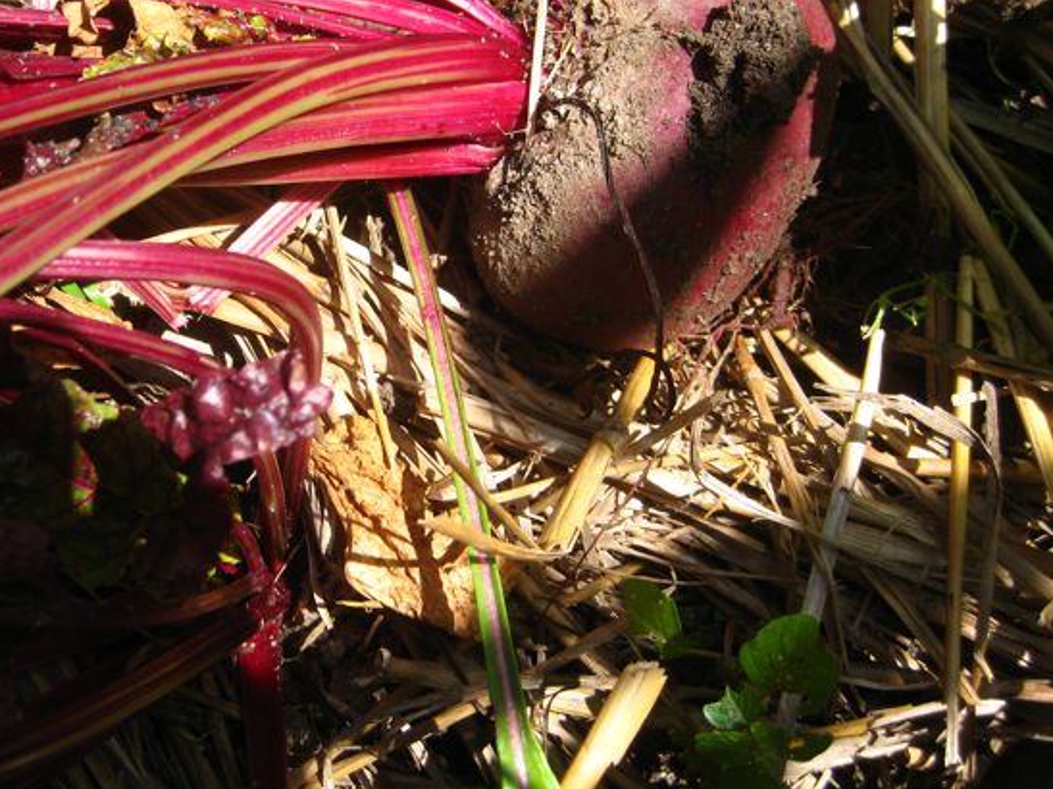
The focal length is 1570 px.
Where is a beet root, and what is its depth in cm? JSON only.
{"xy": [663, 127], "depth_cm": 33.7}
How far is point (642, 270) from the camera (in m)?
0.345
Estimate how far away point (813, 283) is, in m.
0.371
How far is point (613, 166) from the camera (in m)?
0.339
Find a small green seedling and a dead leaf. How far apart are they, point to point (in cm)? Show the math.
Small green seedling: pixel (749, 703), depth ≈ 31.4 cm
Dead leaf: pixel (391, 532), depth ≈ 34.0 cm
Difference across the image ≈ 7.7 cm
Depth difference = 34.0 - 31.4 = 2.6 cm
Distance = √(difference across the image² + depth difference²) = √(7.7² + 2.6²) = 8.1 cm
